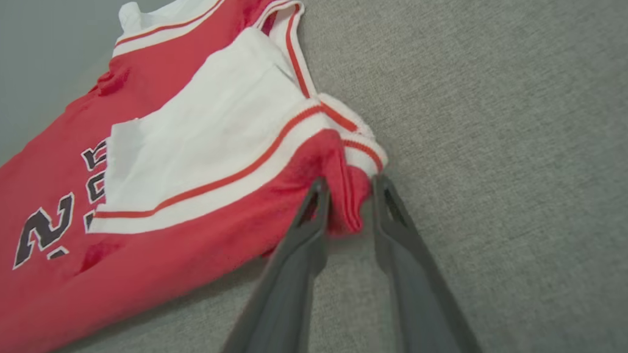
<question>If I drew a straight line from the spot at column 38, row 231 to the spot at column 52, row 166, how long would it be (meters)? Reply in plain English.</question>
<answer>From the spot at column 38, row 231 to the spot at column 52, row 166 it is 0.063m.</answer>
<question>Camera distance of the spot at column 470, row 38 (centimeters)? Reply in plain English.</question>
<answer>Along the camera's viewing axis, the spot at column 470, row 38 is 13.0cm out.</answer>
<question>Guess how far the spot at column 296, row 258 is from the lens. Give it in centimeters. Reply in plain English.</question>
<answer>Looking through the camera, the spot at column 296, row 258 is about 7.4cm away.</answer>
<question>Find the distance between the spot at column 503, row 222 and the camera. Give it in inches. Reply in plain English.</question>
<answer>The spot at column 503, row 222 sits 4.0in from the camera.</answer>
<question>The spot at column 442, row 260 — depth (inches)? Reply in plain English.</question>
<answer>In camera coordinates, the spot at column 442, row 260 has a depth of 4.3in.</answer>
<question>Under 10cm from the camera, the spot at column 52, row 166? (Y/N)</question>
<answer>N</answer>
